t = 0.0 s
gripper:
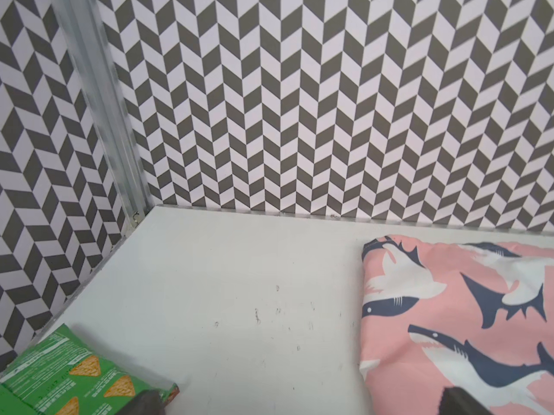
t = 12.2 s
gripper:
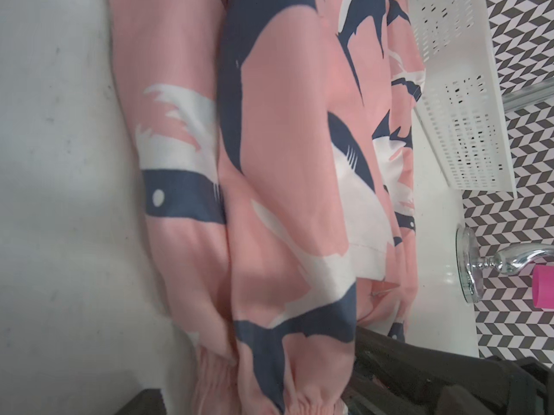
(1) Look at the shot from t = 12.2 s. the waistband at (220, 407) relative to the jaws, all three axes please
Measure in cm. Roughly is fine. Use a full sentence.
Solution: Relative to the gripper's fingertips, the waistband at (220, 407) is positioned 2 cm to the left, 2 cm down and 0 cm forward.
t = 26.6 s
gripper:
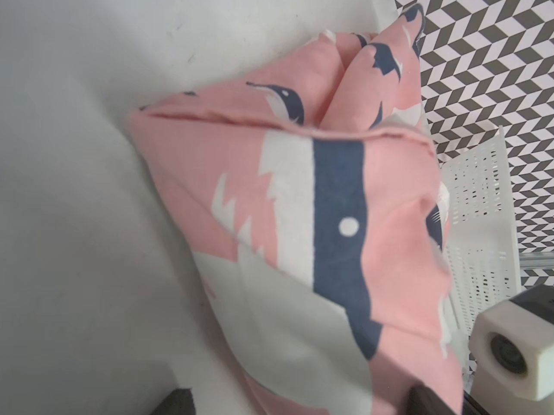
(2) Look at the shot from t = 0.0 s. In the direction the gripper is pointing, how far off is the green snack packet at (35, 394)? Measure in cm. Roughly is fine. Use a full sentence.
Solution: Counting only the direction the gripper points, the green snack packet at (35, 394) is ahead of the jaw tips by 8 cm.
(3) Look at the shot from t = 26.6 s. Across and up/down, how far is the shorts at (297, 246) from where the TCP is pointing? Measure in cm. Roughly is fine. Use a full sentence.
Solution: The in-plane displacement between the gripper axis and the shorts at (297, 246) amounts to 1 cm to the right and 5 cm up.
